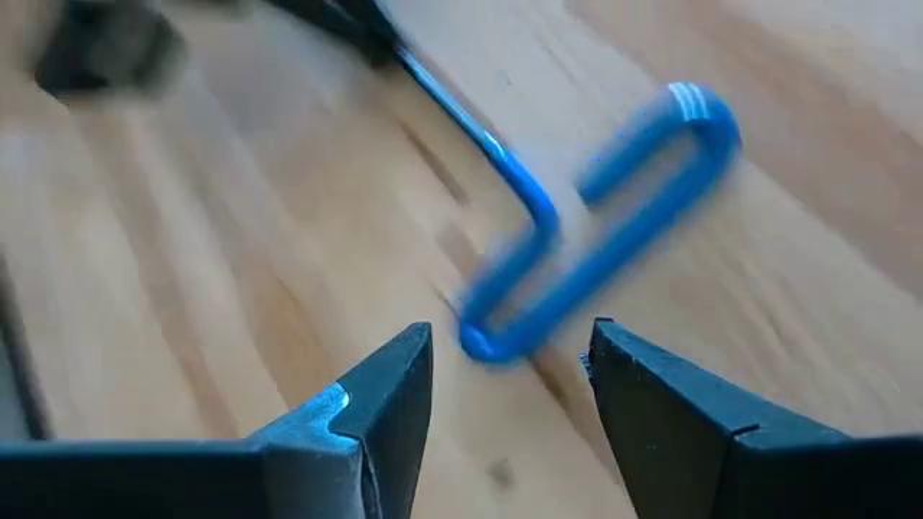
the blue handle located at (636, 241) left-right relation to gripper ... right
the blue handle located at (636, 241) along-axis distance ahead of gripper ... 1.5 inches
